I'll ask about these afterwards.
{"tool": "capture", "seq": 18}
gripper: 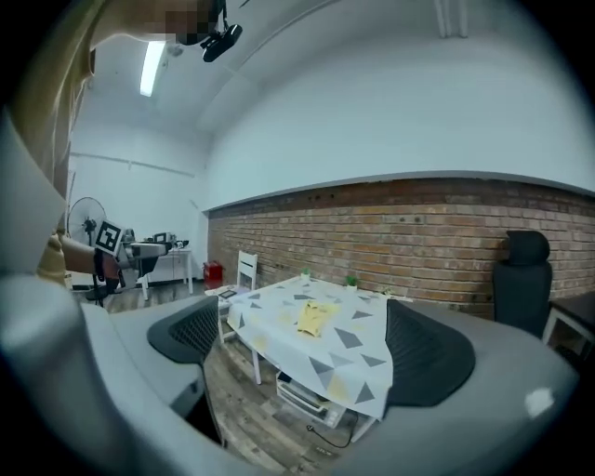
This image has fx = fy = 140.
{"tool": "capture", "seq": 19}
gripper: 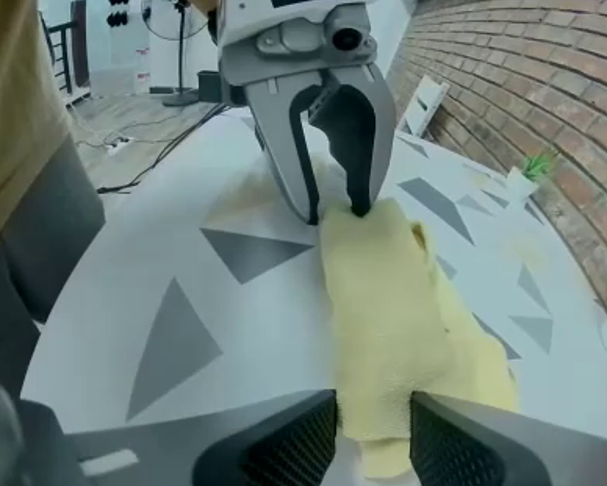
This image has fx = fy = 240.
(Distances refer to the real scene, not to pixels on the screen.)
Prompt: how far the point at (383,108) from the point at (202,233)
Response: They're about 157 millimetres apart.

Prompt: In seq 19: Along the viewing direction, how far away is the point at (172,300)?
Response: Looks like 132 millimetres.

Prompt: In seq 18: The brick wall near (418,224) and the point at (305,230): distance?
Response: The distance is about 766 millimetres.

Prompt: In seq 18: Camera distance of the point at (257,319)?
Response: Depth: 481 millimetres.

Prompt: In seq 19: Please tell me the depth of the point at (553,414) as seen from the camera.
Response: 80 millimetres.

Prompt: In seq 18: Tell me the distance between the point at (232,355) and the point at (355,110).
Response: It comes to 2039 millimetres.

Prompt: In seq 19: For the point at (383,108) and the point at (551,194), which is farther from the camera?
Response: The more distant is the point at (551,194).

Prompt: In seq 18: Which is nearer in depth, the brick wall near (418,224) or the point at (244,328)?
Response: Should be the point at (244,328).

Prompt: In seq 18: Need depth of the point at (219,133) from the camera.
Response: Roughly 2203 millimetres.

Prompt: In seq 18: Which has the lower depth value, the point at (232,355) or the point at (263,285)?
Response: The closer one is the point at (232,355).

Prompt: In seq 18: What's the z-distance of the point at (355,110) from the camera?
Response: The camera is 708 millimetres from the point at (355,110).

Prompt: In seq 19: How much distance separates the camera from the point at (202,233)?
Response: Close to 171 millimetres.

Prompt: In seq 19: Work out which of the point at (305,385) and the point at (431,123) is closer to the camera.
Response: The nearer one is the point at (305,385).

